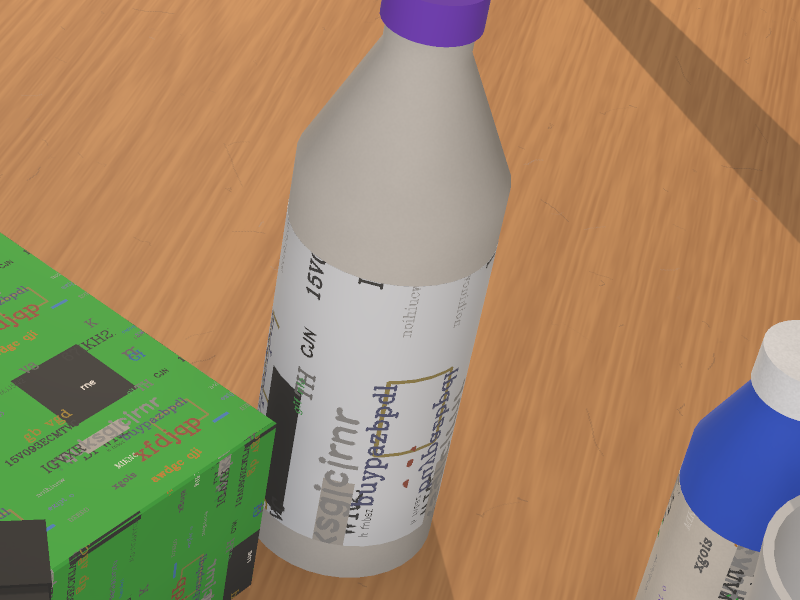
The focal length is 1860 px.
How far away from the viewer does the bottle at <381, 294> sit (centimetres)?
54.2 cm.
How far away from the viewer does the surface at <169, 537> sit (centimetres)?
54.4 cm.
How far away from the viewer does the surface at <465, 439> sit (centimetres)?
67.9 cm.
How far away from the viewer does the surface at <38, 265> sit (centimetres)?
60.2 cm.
How far away from the viewer does the surface at <603, 42> sit (centimetres)?
92.9 cm.
